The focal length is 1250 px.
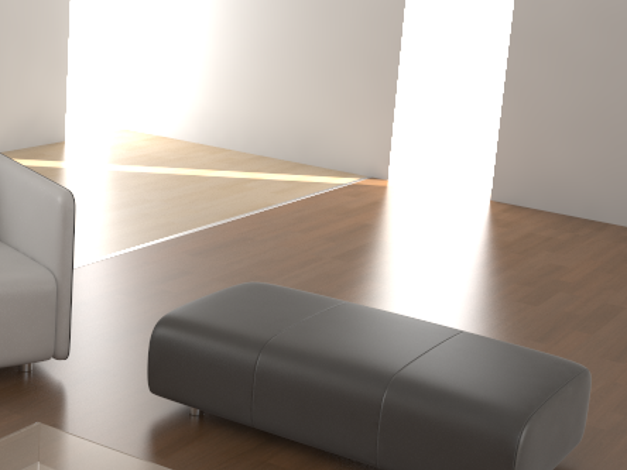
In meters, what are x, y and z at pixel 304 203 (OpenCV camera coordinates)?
(-0.05, -0.18, 7.22)

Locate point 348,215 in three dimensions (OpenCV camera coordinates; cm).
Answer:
(19, -11, 704)

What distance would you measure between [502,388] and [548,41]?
13.5 ft

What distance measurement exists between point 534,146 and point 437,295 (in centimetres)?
215

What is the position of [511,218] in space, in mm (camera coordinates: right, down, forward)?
(1148, -100, 7305)

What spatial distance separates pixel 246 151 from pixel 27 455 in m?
5.61

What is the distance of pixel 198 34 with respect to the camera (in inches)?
338

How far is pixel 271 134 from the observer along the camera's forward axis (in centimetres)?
843

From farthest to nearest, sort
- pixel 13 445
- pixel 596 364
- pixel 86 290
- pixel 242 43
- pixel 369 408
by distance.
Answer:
pixel 242 43 > pixel 86 290 > pixel 596 364 > pixel 369 408 > pixel 13 445

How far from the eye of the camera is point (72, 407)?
411 cm

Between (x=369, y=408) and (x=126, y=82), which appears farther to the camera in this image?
(x=126, y=82)

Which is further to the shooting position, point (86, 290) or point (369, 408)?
point (86, 290)

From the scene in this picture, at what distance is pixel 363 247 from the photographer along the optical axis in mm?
6386

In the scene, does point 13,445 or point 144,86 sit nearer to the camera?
point 13,445

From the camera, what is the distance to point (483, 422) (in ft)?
11.6

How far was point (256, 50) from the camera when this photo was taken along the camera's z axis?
837 centimetres

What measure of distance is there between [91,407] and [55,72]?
4509mm

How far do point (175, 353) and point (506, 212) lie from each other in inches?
150

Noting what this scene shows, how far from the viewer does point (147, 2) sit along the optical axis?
28.7ft

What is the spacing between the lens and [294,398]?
3.81 m

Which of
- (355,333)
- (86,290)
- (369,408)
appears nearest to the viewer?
(369,408)

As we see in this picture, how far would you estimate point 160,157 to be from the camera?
816cm

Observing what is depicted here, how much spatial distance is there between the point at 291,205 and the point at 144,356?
8.72ft
